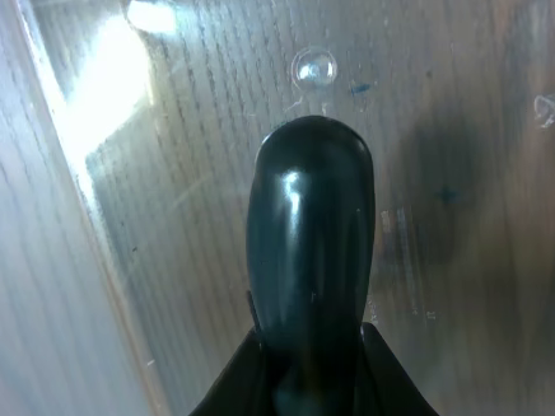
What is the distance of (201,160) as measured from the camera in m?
0.126

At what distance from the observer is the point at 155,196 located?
0.133 m

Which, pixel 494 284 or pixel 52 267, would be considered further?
pixel 52 267

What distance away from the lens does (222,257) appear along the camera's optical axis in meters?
0.134

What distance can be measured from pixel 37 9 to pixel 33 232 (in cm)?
7.2

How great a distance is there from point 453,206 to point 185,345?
0.101 meters

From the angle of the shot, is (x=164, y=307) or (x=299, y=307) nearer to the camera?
(x=299, y=307)

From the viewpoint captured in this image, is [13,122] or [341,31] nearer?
[341,31]

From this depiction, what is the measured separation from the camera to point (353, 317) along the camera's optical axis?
8.0 cm

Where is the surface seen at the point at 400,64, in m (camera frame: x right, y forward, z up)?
(0.033, 0.107, 0.038)

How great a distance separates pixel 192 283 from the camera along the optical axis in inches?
5.49

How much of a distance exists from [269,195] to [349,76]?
0.053 meters

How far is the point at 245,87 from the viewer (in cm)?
11.7

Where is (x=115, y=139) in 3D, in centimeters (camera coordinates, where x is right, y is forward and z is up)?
(-5.0, 13.0, 2.1)

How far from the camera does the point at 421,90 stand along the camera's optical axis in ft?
0.354

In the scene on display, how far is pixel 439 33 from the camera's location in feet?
0.338

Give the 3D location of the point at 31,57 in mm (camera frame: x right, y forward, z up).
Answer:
(-74, 129, 45)

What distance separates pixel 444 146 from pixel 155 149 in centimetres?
8.5

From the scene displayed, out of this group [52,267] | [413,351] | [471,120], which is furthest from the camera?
[52,267]

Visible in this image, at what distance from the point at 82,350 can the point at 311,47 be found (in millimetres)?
136

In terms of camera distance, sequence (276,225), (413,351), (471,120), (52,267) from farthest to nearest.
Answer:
1. (52,267)
2. (413,351)
3. (471,120)
4. (276,225)

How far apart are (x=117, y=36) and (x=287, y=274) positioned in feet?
0.293

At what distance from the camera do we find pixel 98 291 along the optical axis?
0.491 feet
